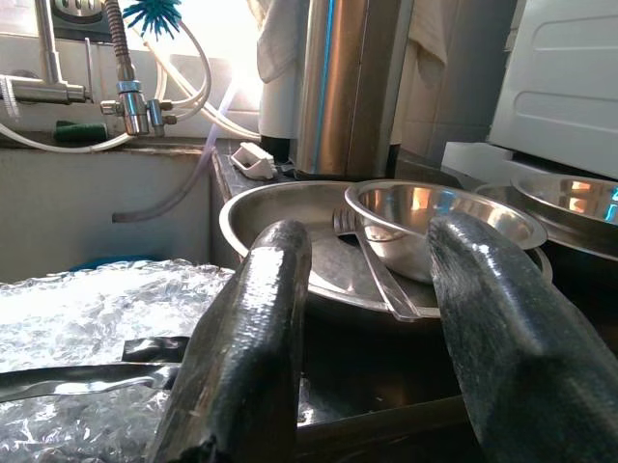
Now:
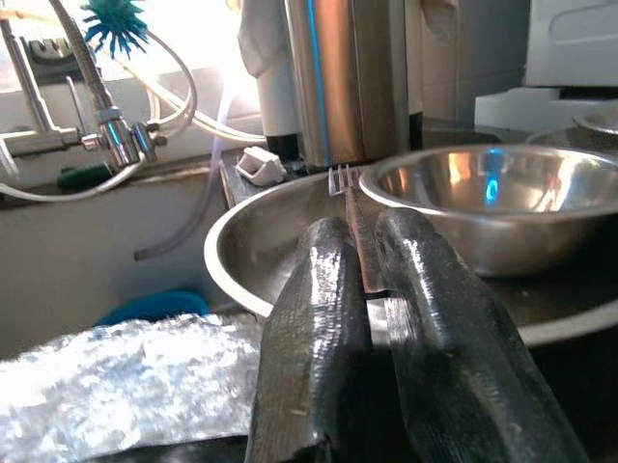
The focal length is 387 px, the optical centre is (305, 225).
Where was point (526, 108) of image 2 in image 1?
[485, 161]
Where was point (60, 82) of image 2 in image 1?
[76, 40]
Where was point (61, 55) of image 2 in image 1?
[80, 13]
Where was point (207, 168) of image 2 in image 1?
[199, 151]
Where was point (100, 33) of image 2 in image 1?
[139, 13]
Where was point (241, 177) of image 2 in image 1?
[234, 167]
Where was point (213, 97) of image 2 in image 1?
[220, 88]
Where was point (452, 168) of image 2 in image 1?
[415, 198]
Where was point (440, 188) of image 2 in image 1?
[403, 212]
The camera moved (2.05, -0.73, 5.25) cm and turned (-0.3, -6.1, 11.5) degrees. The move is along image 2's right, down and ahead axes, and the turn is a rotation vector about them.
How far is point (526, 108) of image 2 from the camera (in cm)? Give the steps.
In image 1: (485, 161)
Lens distortion: small
With the camera's turn undone = (485, 161) rotated by (0.3, 6.1, -11.5) degrees = (520, 114)
Shift in x = 520 - 526 = -6 px, too small to triangulate
Depth ≈ 47.5 cm
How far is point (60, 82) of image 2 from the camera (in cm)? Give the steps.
In image 1: (76, 40)
Lens distortion: small
With the camera's turn undone = (76, 40) rotated by (0.3, 6.1, -11.5) degrees = (98, 91)
Shift in x = 98 - 60 = 38 px
Pixels from centre = 98 - 305 = -207 px
Depth = (focal length · move right - pixels from centre · move ahead) / shift = (387 · 2.05 - (-207) · 5.25) / 38 = (793.35 - (-1086.75)) / 38 = 1880.1 / 38 = 49.5 cm
